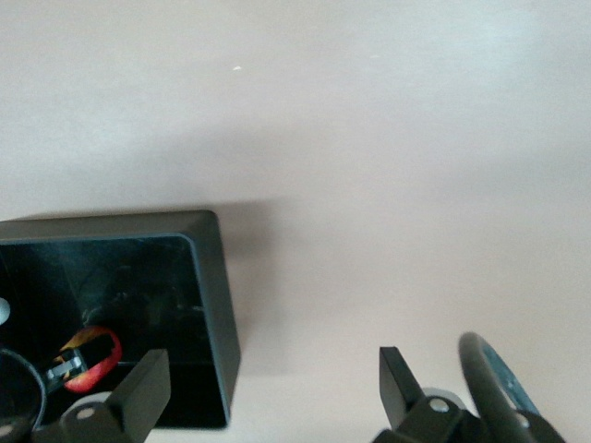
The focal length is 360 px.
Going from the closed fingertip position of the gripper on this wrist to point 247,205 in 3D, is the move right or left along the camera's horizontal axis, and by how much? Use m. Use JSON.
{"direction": "left", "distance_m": 0.047}

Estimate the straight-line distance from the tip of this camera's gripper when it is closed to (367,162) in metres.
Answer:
0.272

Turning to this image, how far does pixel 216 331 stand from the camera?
0.366 m

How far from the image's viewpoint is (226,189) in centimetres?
41.4

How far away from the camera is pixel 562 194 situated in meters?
0.380

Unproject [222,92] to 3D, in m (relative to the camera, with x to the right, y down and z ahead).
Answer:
(-0.080, -0.138, 0.378)

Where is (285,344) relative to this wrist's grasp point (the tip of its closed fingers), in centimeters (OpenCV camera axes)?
(-0.5, 10.4, 31.7)

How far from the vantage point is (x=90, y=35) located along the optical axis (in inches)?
14.52

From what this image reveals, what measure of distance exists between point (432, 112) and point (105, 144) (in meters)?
0.362

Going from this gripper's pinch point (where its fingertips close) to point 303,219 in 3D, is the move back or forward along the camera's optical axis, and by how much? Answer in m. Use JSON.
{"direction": "forward", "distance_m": 0.254}

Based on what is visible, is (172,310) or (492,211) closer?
(492,211)

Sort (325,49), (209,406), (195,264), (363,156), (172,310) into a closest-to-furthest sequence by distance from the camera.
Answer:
(195,264)
(325,49)
(363,156)
(209,406)
(172,310)

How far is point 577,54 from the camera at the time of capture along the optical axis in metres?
0.336

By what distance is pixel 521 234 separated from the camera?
400mm

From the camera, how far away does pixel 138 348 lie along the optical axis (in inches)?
18.69

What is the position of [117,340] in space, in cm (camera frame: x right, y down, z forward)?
(-23.1, 15.1, 45.5)

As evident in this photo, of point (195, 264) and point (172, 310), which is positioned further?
point (172, 310)

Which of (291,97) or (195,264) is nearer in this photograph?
(195,264)

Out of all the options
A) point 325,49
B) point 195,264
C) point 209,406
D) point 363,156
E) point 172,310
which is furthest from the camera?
point 172,310

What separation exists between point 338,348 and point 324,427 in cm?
14.5

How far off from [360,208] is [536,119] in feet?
0.648

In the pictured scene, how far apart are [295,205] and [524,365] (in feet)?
1.191

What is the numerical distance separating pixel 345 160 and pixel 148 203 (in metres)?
0.239

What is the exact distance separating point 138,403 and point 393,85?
34.8 centimetres

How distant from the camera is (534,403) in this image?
474 mm

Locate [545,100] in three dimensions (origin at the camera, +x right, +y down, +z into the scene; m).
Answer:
(0.246, -0.122, 0.352)

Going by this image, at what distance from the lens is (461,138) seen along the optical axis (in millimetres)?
371
